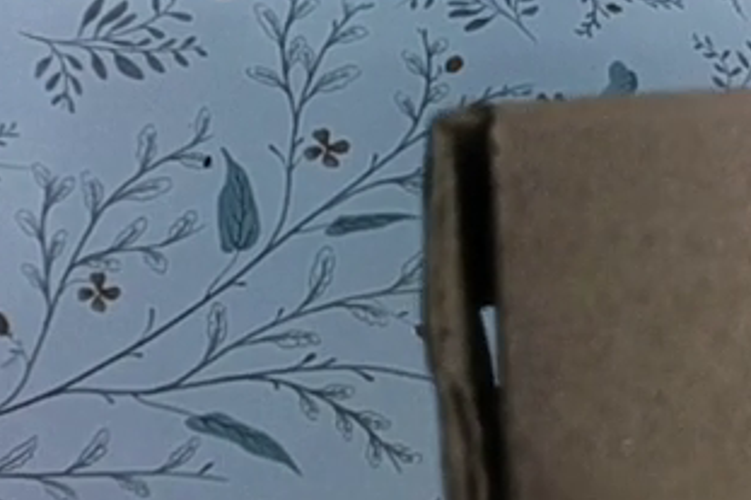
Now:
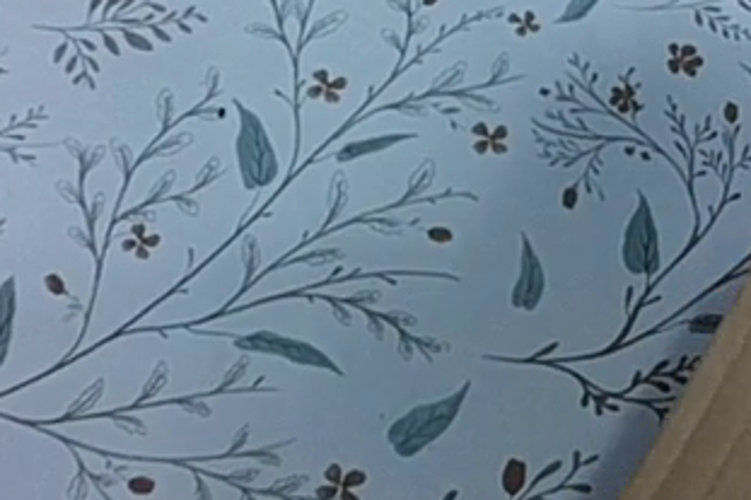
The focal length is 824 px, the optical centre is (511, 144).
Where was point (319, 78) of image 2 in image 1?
[320, 138]
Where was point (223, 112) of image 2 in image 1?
[209, 161]
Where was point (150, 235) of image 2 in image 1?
[110, 287]
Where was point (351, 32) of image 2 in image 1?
[361, 91]
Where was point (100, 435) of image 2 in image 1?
[26, 498]
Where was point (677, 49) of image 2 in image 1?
hidden
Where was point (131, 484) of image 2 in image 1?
out of view
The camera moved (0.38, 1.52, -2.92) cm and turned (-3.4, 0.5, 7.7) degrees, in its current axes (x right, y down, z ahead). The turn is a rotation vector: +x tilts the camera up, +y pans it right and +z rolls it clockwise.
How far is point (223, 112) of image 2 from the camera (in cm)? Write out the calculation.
In image 1: (209, 161)
Lens distortion: too large to triangulate
Depth by eye: about 28.2 cm
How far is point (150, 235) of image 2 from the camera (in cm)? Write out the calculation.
In image 1: (110, 287)
Lens distortion: too large to triangulate
Depth by eye: about 25.6 cm
